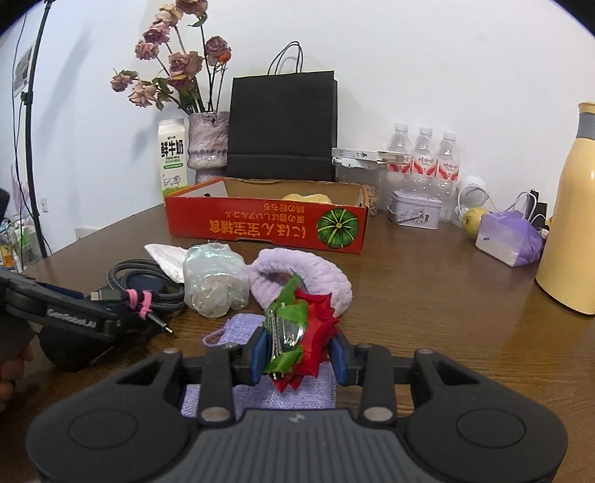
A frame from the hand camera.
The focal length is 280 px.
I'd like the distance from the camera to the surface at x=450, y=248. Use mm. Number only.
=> 442
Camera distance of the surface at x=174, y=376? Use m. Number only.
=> 0.075
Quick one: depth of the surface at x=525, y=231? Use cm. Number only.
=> 37.9
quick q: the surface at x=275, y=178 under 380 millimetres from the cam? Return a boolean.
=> False
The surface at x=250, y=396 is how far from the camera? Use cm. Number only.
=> 16.2
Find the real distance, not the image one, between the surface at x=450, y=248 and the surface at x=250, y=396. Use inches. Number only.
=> 16.9
